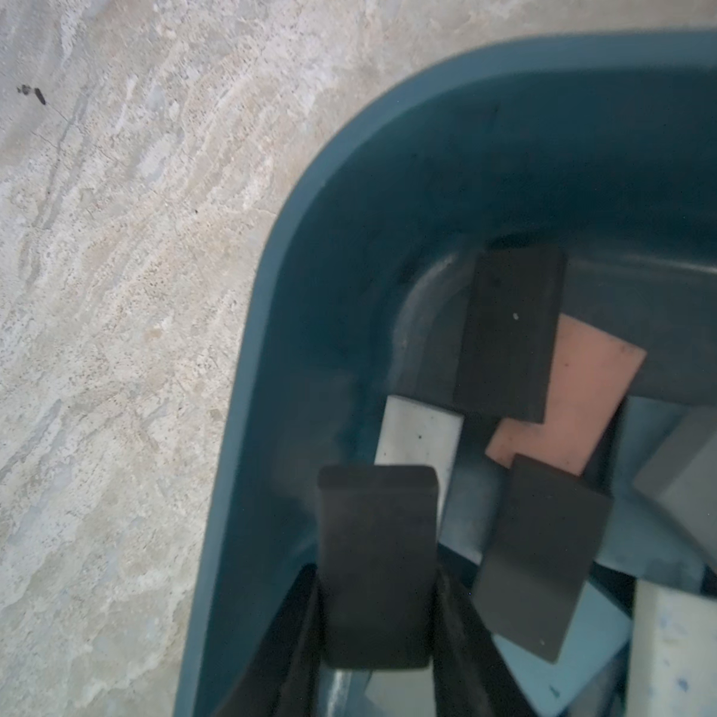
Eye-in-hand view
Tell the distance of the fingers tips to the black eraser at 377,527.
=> 0.024m.
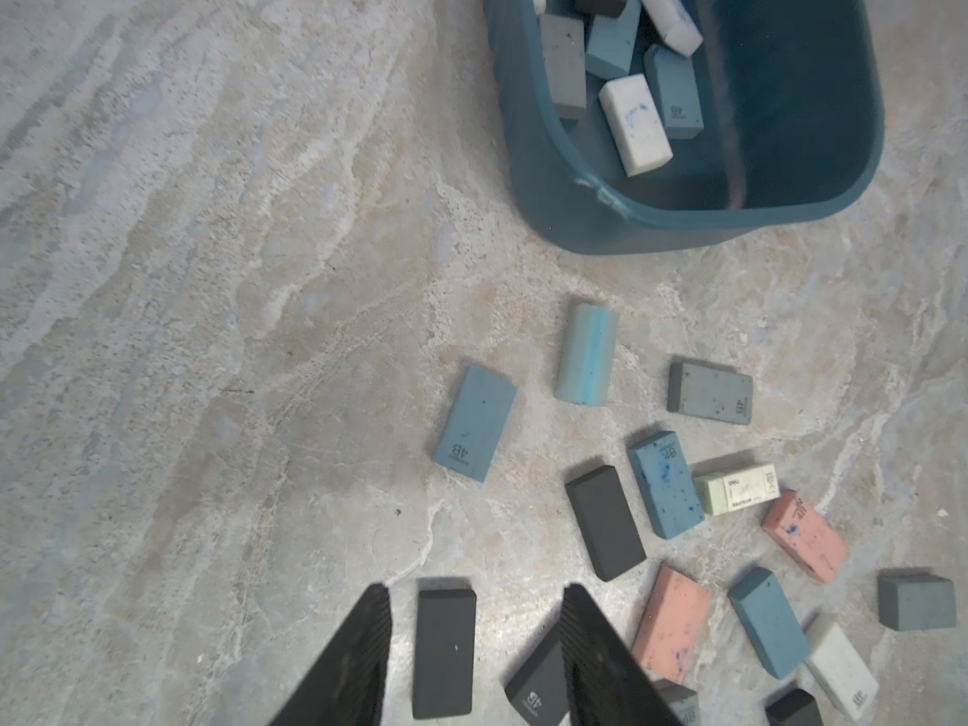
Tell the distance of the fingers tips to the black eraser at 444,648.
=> 0.097m.
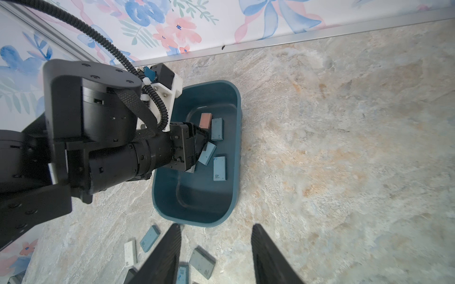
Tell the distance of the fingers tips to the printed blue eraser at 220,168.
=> 0.219m.
